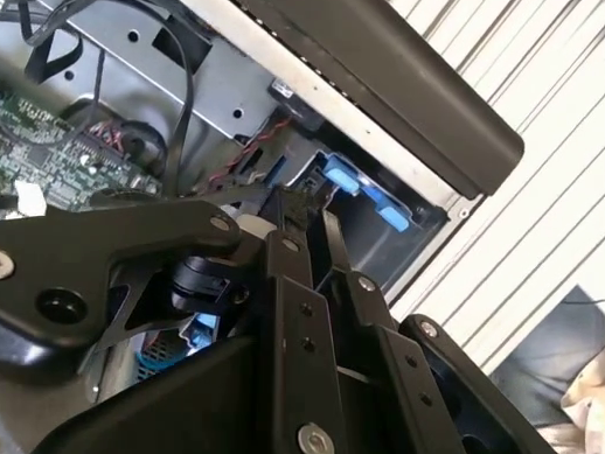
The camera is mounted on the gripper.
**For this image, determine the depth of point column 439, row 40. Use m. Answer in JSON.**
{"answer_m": 0.356}

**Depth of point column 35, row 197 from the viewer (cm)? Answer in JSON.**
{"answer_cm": 21.2}

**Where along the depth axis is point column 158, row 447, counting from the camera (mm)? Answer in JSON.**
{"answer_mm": 59}

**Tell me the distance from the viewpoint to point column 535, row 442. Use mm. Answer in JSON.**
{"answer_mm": 92}

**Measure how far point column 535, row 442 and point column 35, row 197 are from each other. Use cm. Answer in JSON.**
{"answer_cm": 21.7}

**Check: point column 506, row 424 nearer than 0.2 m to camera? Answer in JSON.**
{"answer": true}

